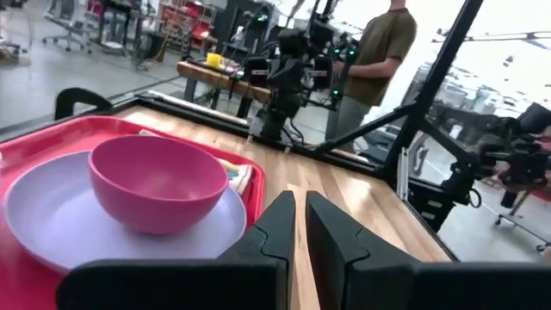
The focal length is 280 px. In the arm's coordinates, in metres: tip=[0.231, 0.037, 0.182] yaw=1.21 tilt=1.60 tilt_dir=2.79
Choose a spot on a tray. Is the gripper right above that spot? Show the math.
Tray: pixel (29, 282)
Spot straight below the gripper: below the picture
Gap right in the picture ≈ -0.183 m
Gap up in the picture ≈ 0.094 m
Picture right, in the arm's axes = (cos(yaw), sin(yaw)) = (cos(1.21), sin(1.21)) = (0.353, 0.936)
Picture up, in the arm's axes = (-sin(yaw), cos(yaw)) = (-0.936, 0.353)
Move = gap right * picture right + gap up * picture up = -0.183 * (0.353, 0.936) + 0.094 * (-0.936, 0.353) = (-0.153, -0.138) m
New position = tip + move = (0.231, 0.037) + (-0.153, -0.138) = (0.078, -0.101) m
Distance to move = sqrt((-0.153)^2 + (-0.138)^2) = 0.206 m
Lined up (within 0.02 m)? 0.206 >= 0.02, so no
